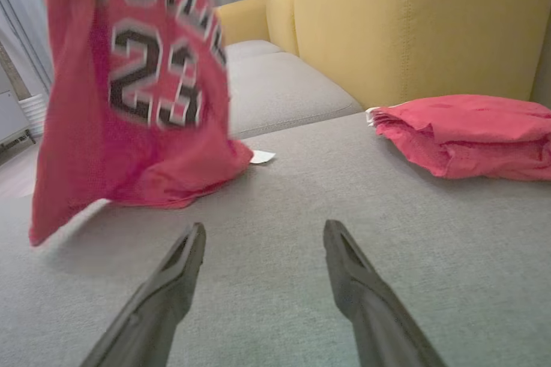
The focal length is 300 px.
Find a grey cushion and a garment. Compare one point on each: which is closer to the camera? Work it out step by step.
Grey cushion: pixel (415, 256), depth ≈ 19.8 cm
Garment: pixel (133, 87), depth ≈ 24.0 cm
Comparison: 19.8 < 24.0
Closer: grey cushion
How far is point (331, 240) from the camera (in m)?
0.10
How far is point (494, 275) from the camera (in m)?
0.18
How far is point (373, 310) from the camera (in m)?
0.07
